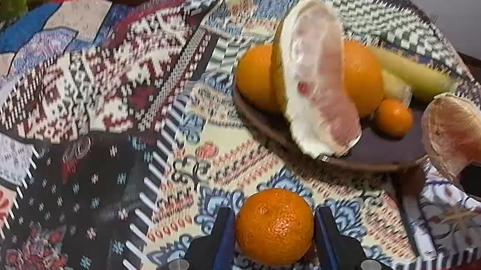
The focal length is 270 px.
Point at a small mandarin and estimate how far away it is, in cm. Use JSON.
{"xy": [275, 226], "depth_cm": 10.9}
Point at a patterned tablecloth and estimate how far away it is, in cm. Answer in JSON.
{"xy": [56, 109], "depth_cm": 18.8}
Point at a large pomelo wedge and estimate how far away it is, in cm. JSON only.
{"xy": [320, 78], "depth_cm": 16.9}
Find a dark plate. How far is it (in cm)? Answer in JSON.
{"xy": [382, 149], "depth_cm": 20.6}
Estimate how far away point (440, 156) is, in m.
0.137
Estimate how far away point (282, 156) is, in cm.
19.3
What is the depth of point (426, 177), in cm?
20.1
